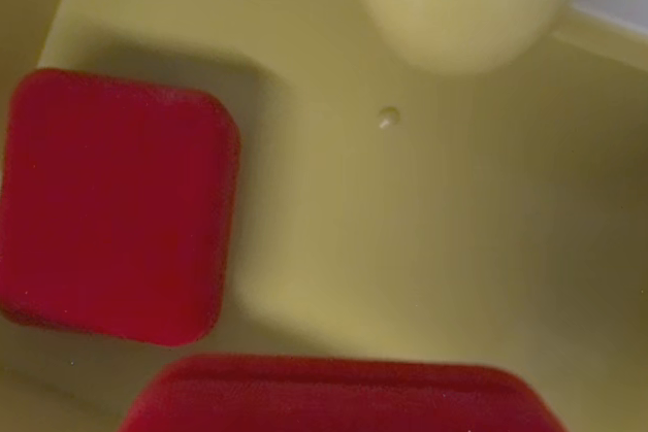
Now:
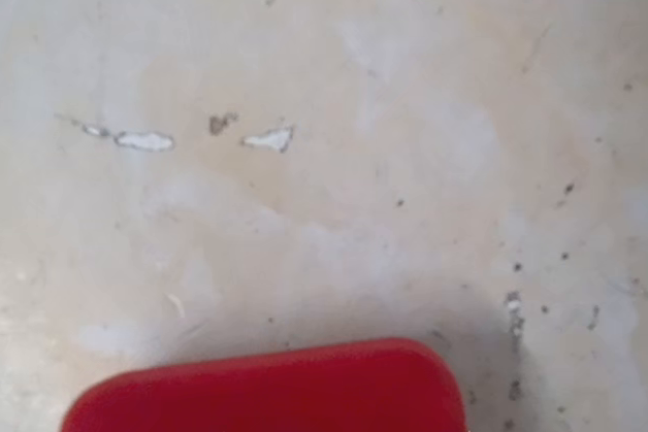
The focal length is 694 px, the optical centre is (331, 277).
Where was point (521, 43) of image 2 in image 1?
out of view
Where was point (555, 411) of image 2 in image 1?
out of view
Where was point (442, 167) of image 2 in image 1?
out of view
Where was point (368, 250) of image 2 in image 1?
out of view
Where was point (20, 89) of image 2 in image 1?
out of view
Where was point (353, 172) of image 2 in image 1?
out of view
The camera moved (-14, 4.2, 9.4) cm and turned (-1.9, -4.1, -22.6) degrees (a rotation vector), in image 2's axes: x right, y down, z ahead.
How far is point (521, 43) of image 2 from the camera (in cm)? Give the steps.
Same point in image 1: out of view, so can't triangulate
Estimated depth ≈ 10.9 cm
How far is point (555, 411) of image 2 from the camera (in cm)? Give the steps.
Same point in image 1: out of view, so can't triangulate
Estimated depth ≈ 10.9 cm
